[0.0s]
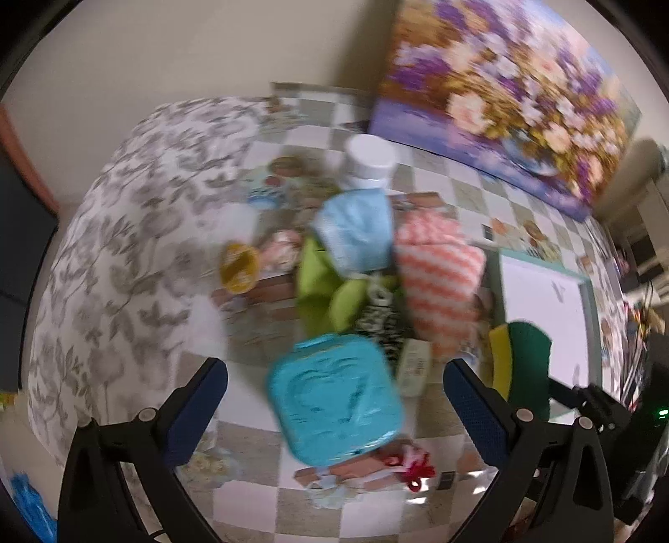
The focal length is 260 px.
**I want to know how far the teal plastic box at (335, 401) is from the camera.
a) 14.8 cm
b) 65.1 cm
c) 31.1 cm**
a

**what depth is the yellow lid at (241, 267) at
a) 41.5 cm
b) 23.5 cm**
b

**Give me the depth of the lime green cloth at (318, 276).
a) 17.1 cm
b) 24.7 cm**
b

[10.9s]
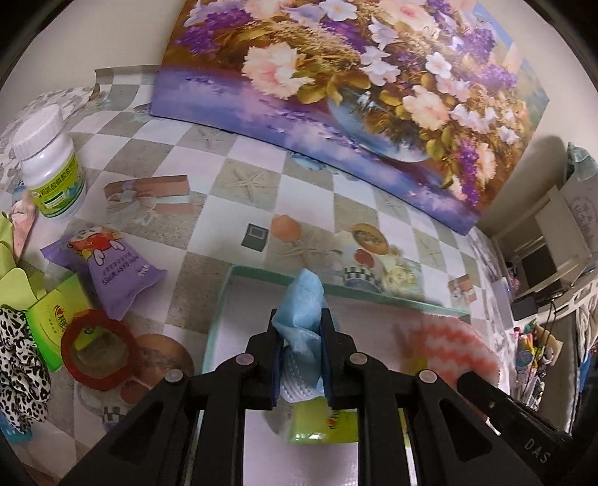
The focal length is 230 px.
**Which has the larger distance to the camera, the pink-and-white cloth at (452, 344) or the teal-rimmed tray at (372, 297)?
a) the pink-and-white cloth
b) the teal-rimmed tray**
b

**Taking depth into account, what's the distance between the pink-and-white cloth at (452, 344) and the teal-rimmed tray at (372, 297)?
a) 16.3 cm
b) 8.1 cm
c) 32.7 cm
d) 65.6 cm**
b

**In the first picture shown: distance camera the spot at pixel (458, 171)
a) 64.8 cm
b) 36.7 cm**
b

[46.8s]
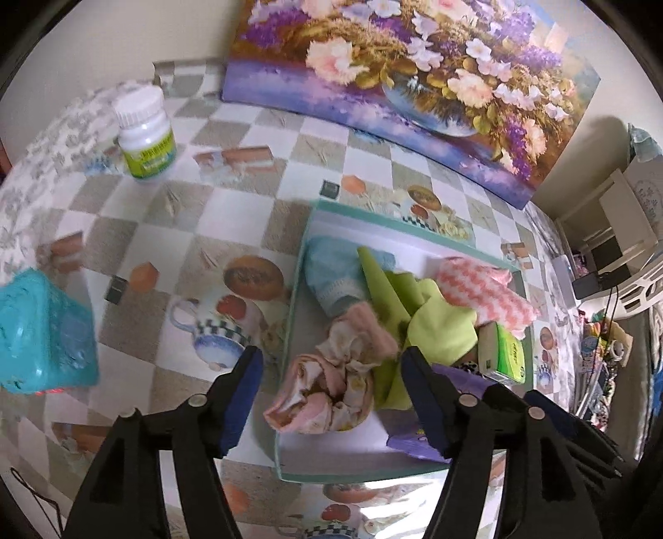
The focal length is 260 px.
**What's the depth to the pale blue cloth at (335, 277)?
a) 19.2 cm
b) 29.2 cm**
a

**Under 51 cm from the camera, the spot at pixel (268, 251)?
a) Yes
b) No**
a

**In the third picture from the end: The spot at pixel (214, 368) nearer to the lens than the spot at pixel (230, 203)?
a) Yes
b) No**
a

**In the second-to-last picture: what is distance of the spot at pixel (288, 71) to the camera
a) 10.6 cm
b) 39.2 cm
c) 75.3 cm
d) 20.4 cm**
d

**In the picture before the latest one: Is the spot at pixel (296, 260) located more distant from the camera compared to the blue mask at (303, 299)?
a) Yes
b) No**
a

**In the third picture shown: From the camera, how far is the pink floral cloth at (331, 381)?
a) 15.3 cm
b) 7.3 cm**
a

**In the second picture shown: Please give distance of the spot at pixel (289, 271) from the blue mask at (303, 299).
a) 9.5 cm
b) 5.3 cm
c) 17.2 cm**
a

